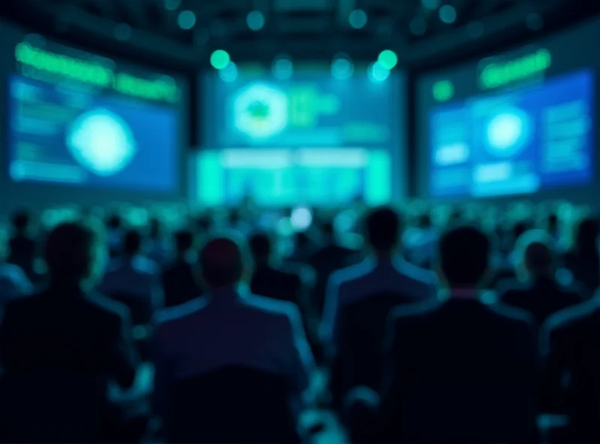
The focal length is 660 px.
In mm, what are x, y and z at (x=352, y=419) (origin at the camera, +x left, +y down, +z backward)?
(-182, 681, -2289)

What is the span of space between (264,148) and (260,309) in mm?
14236

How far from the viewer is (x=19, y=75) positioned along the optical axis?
38.5 ft

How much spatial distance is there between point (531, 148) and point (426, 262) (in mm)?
8319

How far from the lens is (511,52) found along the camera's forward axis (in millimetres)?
13641

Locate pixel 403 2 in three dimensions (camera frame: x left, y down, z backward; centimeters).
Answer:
(-219, -467, -1412)

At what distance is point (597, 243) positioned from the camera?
4.31m

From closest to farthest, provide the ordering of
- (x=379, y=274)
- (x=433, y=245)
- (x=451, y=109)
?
(x=379, y=274) < (x=433, y=245) < (x=451, y=109)

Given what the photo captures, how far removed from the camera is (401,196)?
1641 centimetres

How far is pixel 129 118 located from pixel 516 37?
8.35 meters

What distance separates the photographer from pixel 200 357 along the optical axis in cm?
199

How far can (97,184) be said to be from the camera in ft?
45.0

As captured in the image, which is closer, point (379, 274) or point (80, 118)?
point (379, 274)

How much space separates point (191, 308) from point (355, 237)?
6.45 metres

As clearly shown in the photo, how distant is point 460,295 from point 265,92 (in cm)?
1462

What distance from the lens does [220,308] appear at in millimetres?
2096

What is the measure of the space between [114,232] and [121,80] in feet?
27.5

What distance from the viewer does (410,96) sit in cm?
1644

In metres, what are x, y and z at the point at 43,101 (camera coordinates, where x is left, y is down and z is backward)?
(4.76, -2.23, -12.30)

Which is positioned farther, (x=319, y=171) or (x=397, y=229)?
(x=319, y=171)

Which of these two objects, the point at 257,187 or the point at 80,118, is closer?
the point at 80,118

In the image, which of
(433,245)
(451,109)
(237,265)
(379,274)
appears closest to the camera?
(237,265)

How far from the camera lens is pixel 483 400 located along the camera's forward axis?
1856 mm
